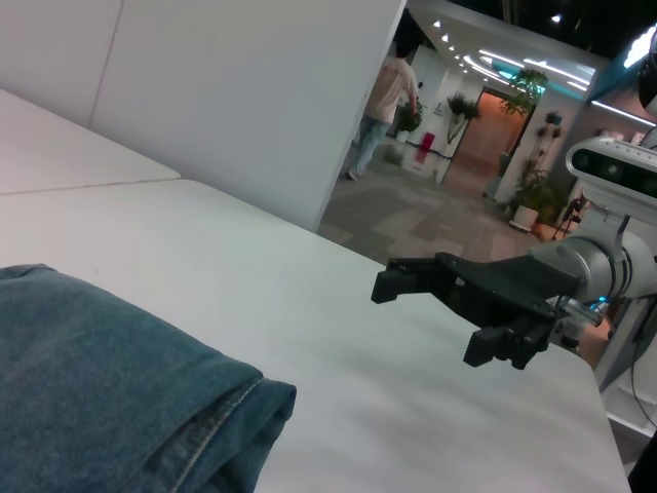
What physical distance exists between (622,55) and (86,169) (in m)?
5.488

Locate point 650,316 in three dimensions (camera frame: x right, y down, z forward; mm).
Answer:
(954, 195, 1834)

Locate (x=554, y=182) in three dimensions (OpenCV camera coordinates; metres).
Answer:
(2.048, -0.593, 5.533)

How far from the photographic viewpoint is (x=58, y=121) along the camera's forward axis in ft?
3.022

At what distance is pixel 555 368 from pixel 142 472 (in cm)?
52.8

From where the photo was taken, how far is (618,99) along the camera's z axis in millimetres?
5358

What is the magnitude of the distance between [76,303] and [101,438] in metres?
0.091

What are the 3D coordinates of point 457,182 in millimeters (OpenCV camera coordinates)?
(1242, -618, 5733)

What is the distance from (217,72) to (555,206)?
512.8cm

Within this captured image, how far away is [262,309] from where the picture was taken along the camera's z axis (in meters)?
0.545

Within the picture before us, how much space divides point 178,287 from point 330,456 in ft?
0.711

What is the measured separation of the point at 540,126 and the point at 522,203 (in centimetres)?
68.7

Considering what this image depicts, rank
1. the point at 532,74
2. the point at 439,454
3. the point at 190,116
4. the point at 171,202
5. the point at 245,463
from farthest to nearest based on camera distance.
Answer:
1. the point at 532,74
2. the point at 190,116
3. the point at 171,202
4. the point at 439,454
5. the point at 245,463

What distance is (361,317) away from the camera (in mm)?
615

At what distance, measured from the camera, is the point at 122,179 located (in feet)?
2.510

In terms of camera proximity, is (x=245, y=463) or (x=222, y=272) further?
(x=222, y=272)

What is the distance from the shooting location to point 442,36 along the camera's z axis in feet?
17.850

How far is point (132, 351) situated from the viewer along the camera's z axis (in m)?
0.319

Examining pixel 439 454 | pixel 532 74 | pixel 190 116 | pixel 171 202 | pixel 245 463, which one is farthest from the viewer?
pixel 532 74

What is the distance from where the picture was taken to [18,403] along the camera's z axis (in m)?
0.273

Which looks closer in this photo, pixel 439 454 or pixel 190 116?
pixel 439 454

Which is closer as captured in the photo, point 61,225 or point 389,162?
point 61,225

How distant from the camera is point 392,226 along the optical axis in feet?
13.572
